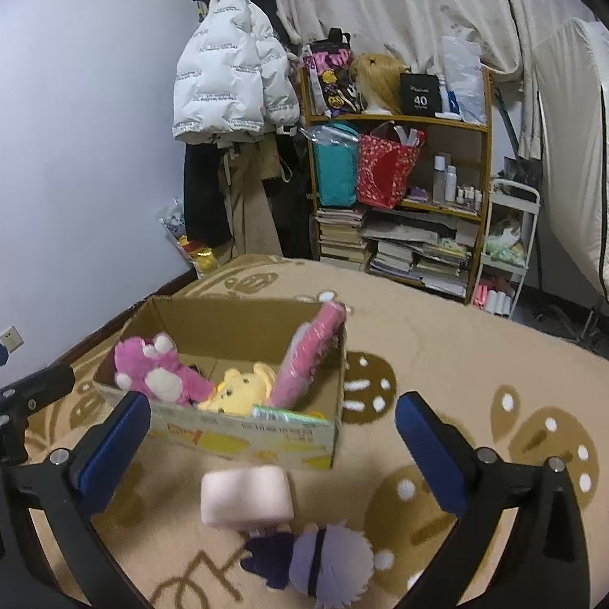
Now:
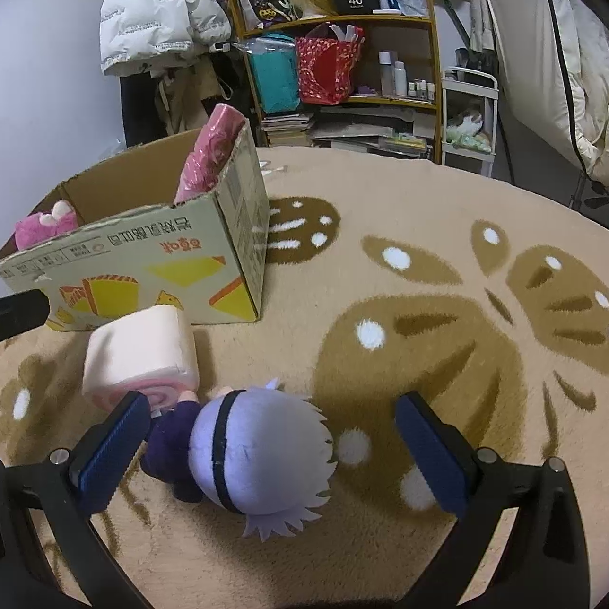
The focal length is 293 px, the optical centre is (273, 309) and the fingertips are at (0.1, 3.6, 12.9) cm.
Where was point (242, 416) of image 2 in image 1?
[330, 549]
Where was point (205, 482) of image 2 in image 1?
[299, 582]
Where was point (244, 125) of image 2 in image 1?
[345, 321]
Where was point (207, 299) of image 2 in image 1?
[301, 459]
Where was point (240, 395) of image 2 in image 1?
[326, 534]
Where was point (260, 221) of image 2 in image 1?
[340, 391]
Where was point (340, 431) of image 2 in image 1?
[377, 549]
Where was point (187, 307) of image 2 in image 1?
[283, 462]
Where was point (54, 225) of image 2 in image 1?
[157, 358]
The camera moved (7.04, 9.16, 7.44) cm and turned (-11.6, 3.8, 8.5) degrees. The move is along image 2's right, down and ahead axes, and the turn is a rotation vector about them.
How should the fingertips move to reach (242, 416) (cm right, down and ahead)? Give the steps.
Same point in image 1: (330, 549)
Lens distortion: too large to triangulate
Estimated depth ≈ 12.7 cm
Right of the camera ≈ -1.4 cm
Down from the camera ≈ 4.9 cm
From the fingertips = (right, down, depth) - fingertips = (-1.4, 4.9, 12.7) - (0.1, 3.6, 12.9) = (-1.5, 1.3, -0.2) cm
Would closing now pinch that exact spot? maybe
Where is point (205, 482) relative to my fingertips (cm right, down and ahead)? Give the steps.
Same point in image 1: (299, 582)
Lens distortion: too large to triangulate
Estimated depth ≈ 11.7 cm
Right of the camera ≈ -3.2 cm
Down from the camera ≈ 8.1 cm
From the fingertips = (right, down, depth) - fingertips = (-3.2, 8.1, 11.7) - (0.1, 3.6, 12.9) = (-3.3, 4.5, -1.2) cm
Would closing now pinch that exact spot? no
